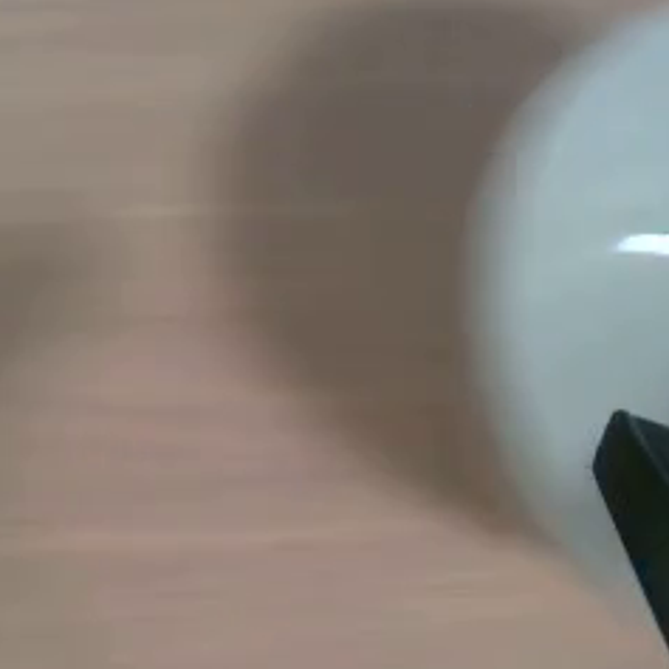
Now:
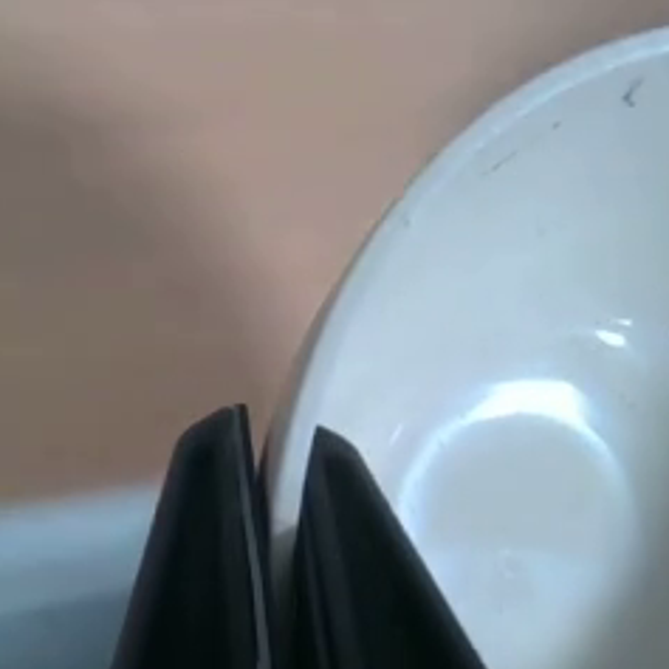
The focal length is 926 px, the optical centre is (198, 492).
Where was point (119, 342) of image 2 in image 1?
[514, 598]
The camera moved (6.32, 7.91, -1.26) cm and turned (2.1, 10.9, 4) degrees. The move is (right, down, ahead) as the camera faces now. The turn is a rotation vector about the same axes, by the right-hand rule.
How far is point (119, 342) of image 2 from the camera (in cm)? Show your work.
Match in image 1: (514, 598)
Lens distortion: small
Corrected for the turn = (514, 598) rotated by (-2.1, -10.9, -4) degrees = (336, 612)
Shift in y = 612 - 342 = 270 px
Pixels from centre = 612 - 492 = 120 px
Depth = (focal length * move down - pixels from centre * move ahead) / shift = (926 * 7.91 - 120 * (-1.26)) / 270 = (7324.66 - (-151.2)) / 270 = 7475.86 / 270 = 27.7 cm
